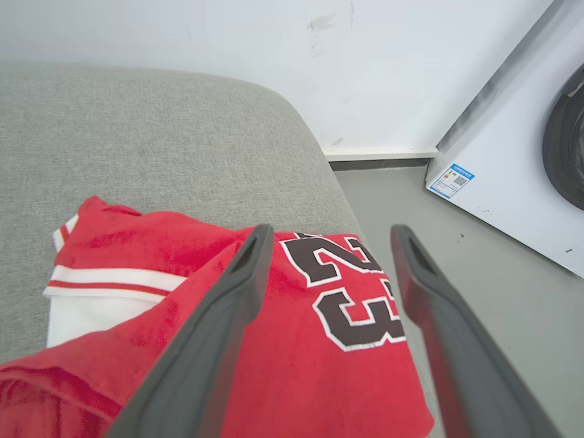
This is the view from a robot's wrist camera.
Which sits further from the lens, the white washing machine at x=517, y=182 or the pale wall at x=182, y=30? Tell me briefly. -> The more distant is the white washing machine.
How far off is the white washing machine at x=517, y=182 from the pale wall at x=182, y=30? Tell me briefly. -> 83.2 centimetres
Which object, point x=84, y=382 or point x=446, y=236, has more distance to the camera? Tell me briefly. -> That would be point x=446, y=236.
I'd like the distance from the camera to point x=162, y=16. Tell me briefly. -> About 41.7 centimetres.
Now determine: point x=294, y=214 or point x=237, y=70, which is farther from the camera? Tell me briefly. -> I'd go with point x=237, y=70.
